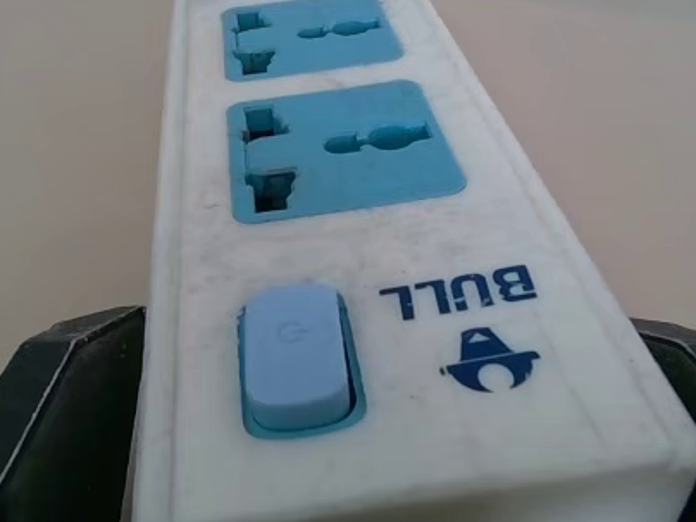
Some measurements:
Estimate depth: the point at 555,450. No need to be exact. 65 millimetres
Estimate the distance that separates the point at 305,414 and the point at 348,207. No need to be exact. 33 millimetres
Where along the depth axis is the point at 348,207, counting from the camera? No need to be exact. 91 millimetres
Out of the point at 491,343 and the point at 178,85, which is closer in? The point at 491,343
